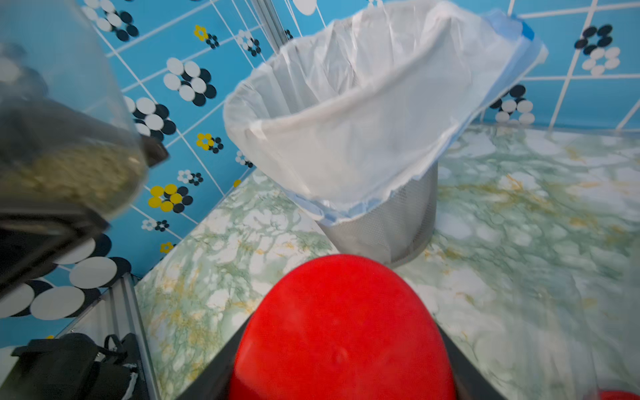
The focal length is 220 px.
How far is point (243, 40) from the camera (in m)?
0.629
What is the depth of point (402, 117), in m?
0.164
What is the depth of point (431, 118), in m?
0.173
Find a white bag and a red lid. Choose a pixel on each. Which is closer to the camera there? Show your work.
White bag: at (347, 114), depth ≈ 15.2 cm
Red lid: at (341, 336), depth ≈ 6.6 cm
Comparison: 6.6 < 15.2
Closer to the camera: red lid
